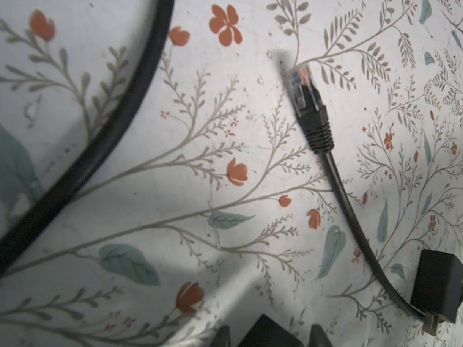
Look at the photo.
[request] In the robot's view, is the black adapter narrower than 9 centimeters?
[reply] Yes
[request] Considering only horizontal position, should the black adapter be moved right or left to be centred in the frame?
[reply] Left
